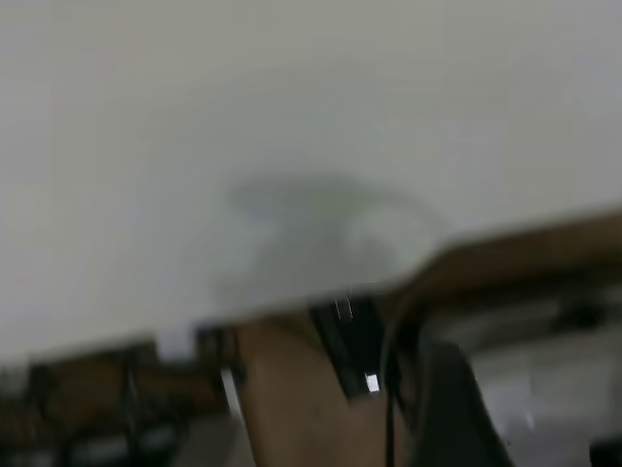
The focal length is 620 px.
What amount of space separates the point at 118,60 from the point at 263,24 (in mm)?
114

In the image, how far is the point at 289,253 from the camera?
1.589 ft

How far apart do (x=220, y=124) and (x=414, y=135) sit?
0.15 metres

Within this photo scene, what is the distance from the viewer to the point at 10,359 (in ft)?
1.64

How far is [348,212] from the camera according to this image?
0.48 m

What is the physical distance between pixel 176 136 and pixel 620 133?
0.33 m

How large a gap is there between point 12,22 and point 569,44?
420 millimetres

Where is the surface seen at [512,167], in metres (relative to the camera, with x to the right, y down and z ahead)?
(0.152, -0.050, 0.474)

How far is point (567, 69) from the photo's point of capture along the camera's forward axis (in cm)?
46.8

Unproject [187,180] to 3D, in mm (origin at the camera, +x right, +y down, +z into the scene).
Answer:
(-96, -41, 485)

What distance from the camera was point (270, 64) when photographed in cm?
47.8

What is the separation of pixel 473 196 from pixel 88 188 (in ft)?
0.97

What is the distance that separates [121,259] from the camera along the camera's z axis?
49.0 cm

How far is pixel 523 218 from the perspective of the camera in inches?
18.81

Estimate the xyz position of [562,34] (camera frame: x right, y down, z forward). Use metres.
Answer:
(0.186, -0.148, 0.467)

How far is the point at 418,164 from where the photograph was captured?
1.563 feet

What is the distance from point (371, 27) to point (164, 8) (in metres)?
0.16

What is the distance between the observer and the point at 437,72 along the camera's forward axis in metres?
0.47
